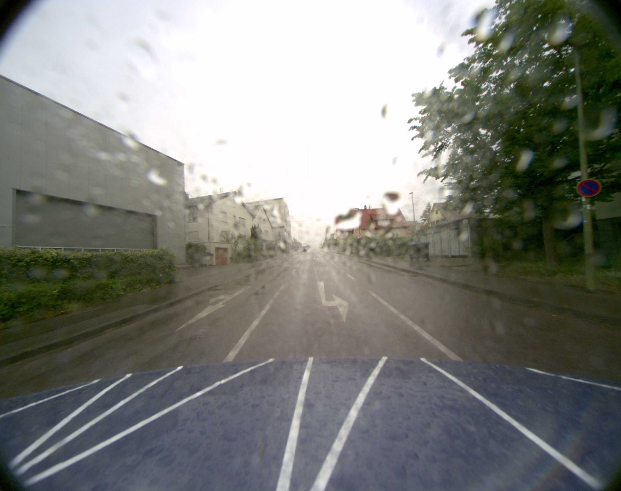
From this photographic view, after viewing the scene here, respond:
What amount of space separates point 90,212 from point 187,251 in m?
8.32

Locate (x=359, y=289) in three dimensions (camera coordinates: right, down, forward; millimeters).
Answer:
(1787, 1521, 8098)

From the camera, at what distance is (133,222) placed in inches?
712

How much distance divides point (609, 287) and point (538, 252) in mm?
7045

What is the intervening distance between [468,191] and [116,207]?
22.7m

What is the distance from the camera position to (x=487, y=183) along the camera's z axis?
807 cm

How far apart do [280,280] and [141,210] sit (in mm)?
15375

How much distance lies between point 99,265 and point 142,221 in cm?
1385

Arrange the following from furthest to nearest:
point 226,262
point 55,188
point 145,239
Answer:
point 226,262, point 145,239, point 55,188

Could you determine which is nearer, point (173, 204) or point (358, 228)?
point (173, 204)

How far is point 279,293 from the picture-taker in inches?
309

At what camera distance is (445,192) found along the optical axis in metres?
10.1

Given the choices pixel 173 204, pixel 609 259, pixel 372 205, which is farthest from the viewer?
pixel 372 205

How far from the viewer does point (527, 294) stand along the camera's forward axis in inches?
231

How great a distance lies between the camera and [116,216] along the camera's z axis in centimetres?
1690

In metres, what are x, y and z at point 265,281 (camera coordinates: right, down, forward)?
(-2.31, 1.70, 10.97)

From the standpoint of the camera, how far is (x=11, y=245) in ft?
38.0

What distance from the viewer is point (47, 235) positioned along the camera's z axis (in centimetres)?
1324

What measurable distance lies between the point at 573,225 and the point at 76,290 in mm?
20770

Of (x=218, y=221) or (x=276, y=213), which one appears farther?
(x=276, y=213)

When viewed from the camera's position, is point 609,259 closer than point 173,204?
Yes

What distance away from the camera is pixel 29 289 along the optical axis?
5975mm

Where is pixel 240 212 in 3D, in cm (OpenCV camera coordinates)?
(-1164, -575, 3544)
